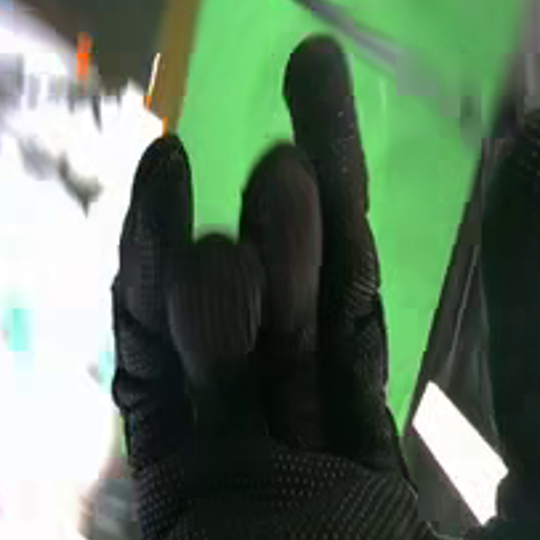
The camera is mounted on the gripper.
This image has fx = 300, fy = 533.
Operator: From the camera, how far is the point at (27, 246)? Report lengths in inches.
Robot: Estimated at 8.3 in.
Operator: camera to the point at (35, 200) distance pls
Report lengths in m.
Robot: It's 0.211 m away.
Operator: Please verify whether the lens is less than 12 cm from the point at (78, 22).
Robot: No
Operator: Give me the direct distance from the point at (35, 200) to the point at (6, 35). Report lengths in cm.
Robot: Around 6.6 cm.
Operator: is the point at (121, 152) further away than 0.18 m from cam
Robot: Yes
